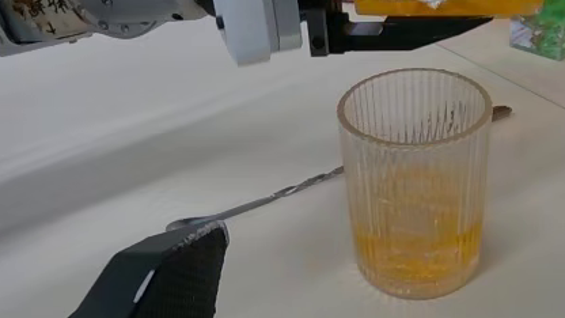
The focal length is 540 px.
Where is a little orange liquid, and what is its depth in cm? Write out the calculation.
Pixel: (417, 245)
Endpoints: (353, 233), (480, 233)
Size in pixels = 480 − 353 = 127 px
Real size ≈ 6.1 cm
Distance from the camera = focal length × real size / size in pixels = 540 × 6.1 / 127 = 25.9 cm
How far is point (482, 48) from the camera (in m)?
0.48
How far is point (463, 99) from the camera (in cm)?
24.4
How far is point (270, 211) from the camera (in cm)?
32.4
